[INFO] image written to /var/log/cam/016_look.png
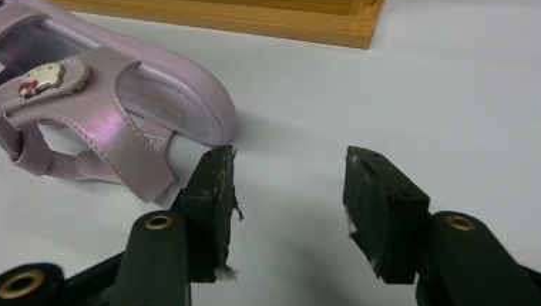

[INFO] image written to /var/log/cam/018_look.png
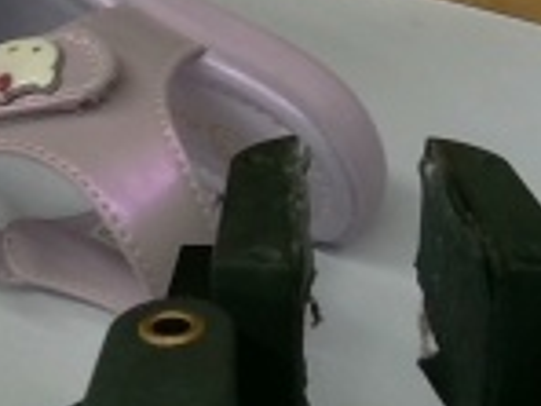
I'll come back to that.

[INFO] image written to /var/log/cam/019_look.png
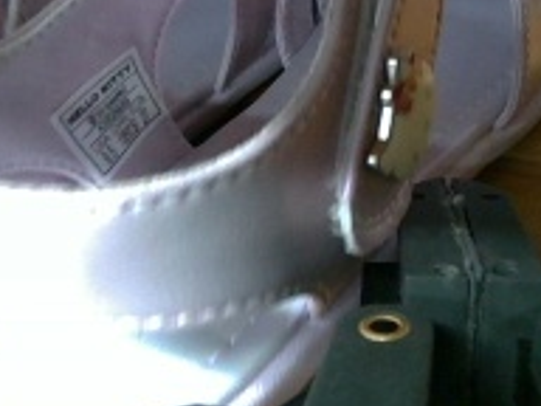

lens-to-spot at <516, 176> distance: 12.8 centimeters.
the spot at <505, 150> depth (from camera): 13.3 centimeters.
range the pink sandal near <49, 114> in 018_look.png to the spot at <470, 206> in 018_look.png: 7.9 centimeters.
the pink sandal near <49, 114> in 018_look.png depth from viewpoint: 13.5 centimeters.
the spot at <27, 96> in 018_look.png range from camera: 13.4 centimeters.
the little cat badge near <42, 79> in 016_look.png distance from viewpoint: 10.7 centimeters.
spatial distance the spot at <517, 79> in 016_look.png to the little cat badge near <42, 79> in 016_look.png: 22.5 centimeters.
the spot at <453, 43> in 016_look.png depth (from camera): 19.3 centimeters.
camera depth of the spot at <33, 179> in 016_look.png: 16.6 centimeters.
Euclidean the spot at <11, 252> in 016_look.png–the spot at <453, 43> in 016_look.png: 26.6 centimeters.
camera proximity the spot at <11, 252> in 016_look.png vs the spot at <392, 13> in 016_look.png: The spot at <11, 252> in 016_look.png.
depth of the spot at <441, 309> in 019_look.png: 7.3 centimeters.
